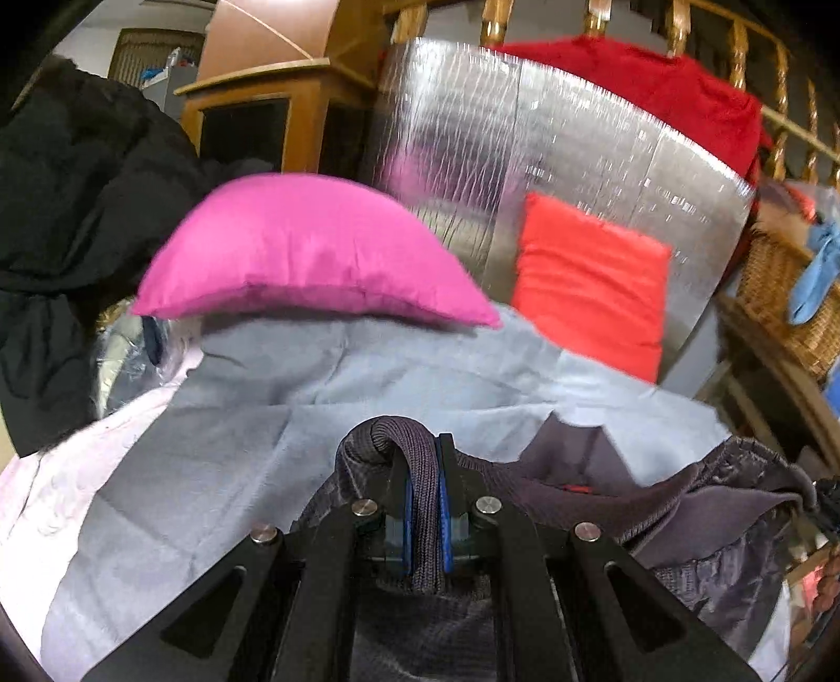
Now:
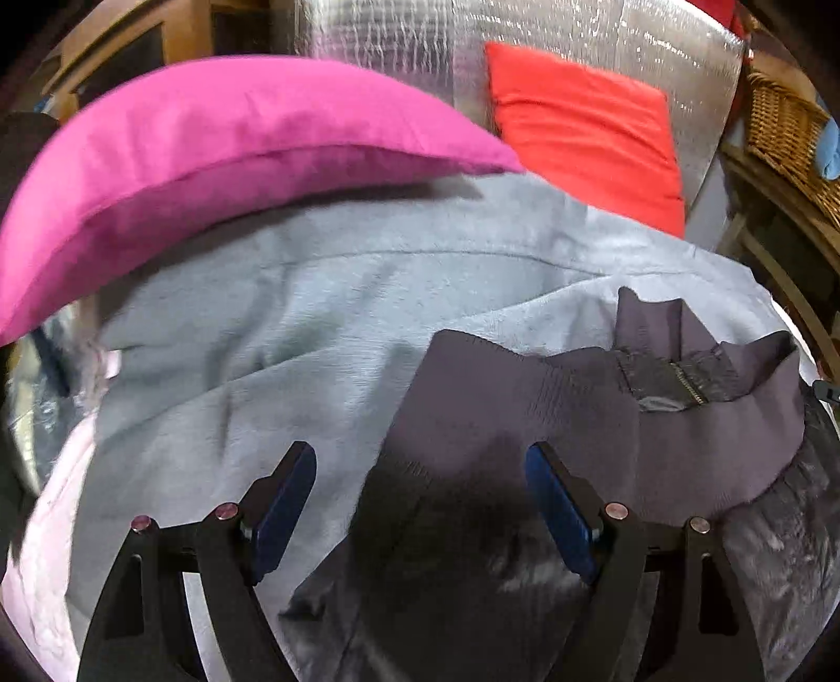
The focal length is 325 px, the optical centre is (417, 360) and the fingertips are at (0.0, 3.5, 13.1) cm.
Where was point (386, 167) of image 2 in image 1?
[417, 313]
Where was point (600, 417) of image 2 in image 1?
[496, 485]
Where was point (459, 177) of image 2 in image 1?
[459, 324]
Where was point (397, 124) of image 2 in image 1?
[429, 291]
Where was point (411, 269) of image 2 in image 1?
[417, 372]
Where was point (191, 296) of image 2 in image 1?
[277, 343]
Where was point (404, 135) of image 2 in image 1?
[431, 299]
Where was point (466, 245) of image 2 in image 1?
[454, 366]
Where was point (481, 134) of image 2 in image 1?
[481, 301]
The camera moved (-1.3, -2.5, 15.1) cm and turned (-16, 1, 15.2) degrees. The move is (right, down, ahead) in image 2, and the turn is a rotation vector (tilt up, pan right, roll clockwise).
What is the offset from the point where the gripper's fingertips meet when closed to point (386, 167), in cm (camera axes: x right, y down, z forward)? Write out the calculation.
In image 1: (417, 313)
Lens distortion: too large to triangulate
Depth ≈ 18.2 cm
Right of the camera ≈ -2.0 cm
Down from the camera ≈ -12.4 cm
Offset = (right, down, depth) - fingertips = (-2.0, -12.4, 18.2) - (0.0, 3.5, 13.1) = (-2.0, -15.9, 5.1) cm
Is that point where the fingertips would close? no
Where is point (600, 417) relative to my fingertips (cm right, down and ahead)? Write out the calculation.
In image 1: (496, 485)
Lens distortion: too large to triangulate
Depth ≈ 14.2 cm
Right of the camera ≈ 9.2 cm
Down from the camera ≈ 2.9 cm
Offset = (right, down, depth) - fingertips = (9.2, 2.9, 14.2) - (0.0, 3.5, 13.1) = (9.2, -0.6, 1.1) cm
Is that point where the fingertips would close? no
